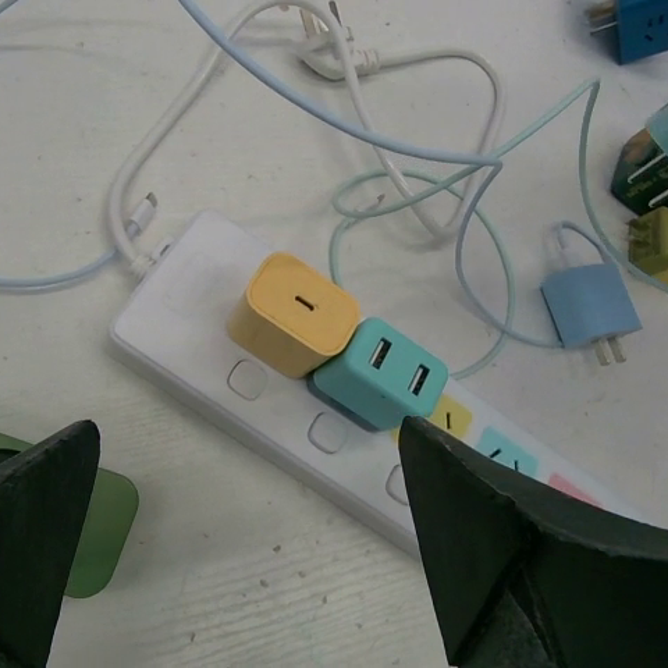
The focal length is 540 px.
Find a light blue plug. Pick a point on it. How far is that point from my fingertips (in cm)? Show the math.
Where the fingertips would meet: at (250, 428), depth: about 14.8 cm
Light blue plug: at (384, 379), depth: about 19.9 cm
Forward = object depth - fingertip depth = 19.9 - 14.8 = 5.1 cm
Right of the fingertips: about 4.6 cm
Down from the fingertips: about -1.0 cm
Total distance = sqrt(forward^2 + right^2 + down^2) = sqrt(5.1^2 + 4.6^2 + (-1.0)^2) = 6.9 cm
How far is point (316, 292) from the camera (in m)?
0.202
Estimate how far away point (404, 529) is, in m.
0.234
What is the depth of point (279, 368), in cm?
22.7
